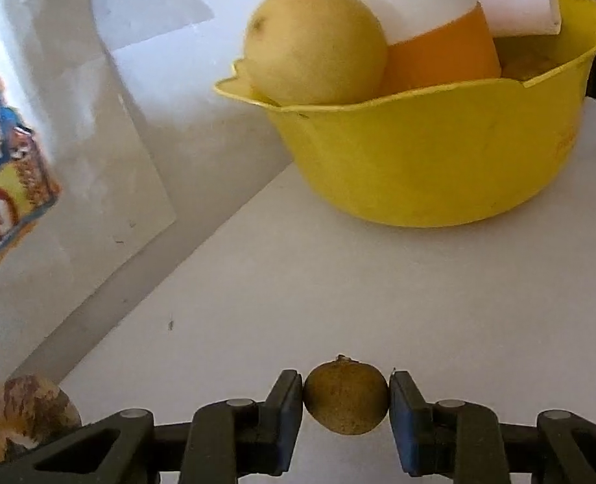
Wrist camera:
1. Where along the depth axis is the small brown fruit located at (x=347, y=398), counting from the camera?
12.8 cm
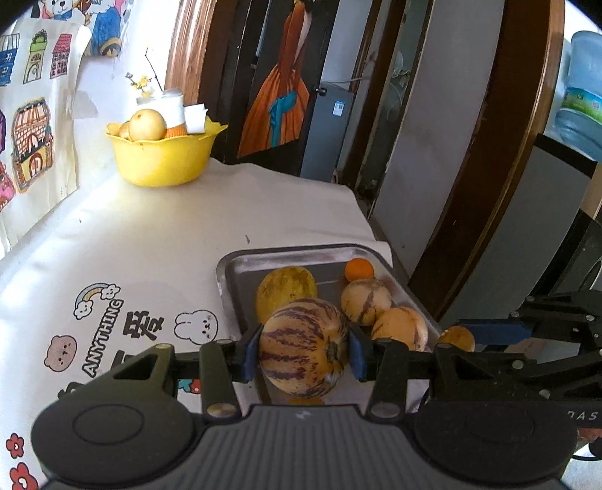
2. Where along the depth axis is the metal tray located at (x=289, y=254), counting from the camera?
32.3 cm
